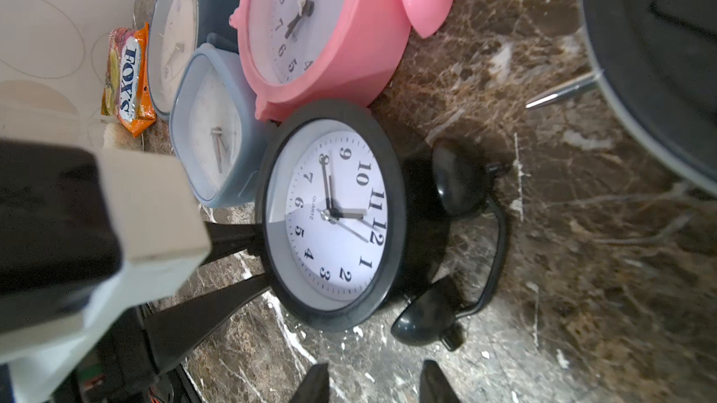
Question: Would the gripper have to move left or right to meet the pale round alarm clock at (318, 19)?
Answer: For the pale round alarm clock at (318, 19), it's left.

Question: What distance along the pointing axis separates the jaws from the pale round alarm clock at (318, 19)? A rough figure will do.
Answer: About 5 in.

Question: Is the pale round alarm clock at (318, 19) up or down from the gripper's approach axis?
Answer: In the end effector's frame, the vertical direction toward the pale round alarm clock at (318, 19) is up.

